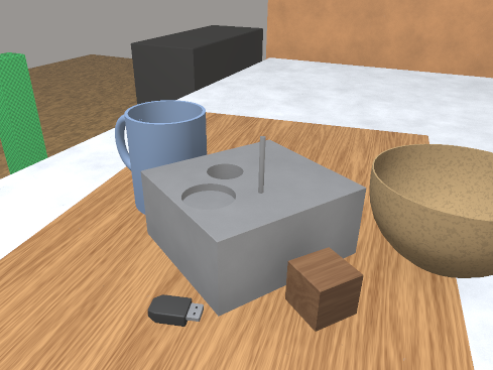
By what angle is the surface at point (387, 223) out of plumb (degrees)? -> ~14°
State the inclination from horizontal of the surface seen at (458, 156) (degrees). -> ~88°
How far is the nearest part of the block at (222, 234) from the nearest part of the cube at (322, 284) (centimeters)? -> ~1.2 centimeters
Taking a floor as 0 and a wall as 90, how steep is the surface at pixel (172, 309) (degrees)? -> ~0°
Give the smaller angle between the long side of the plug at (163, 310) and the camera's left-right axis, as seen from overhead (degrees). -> ~9°
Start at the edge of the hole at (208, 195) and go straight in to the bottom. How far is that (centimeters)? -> ~0.6 centimeters
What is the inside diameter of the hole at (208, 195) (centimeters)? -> ~4.1 centimeters
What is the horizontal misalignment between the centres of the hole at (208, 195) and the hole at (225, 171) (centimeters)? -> ~4.5 centimeters
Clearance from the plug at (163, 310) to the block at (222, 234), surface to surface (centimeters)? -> ~0.6 centimeters
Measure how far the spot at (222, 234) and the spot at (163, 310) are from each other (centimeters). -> ~6.8 centimeters
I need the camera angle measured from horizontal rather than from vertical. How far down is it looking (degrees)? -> ~27°
